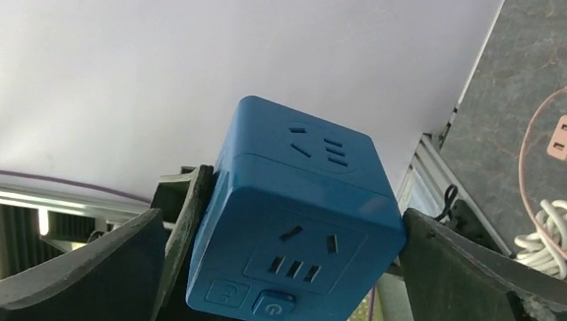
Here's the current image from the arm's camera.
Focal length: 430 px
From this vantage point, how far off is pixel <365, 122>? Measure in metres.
Its depth is about 0.832 m.

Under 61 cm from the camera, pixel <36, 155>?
no

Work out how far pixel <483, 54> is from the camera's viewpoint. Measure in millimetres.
Estimated at 685 mm.

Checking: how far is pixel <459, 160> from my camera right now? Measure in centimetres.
Somewhere near 70.3 cm.

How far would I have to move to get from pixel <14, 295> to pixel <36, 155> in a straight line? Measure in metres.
It comes to 0.890 m.

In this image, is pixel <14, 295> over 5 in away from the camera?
no

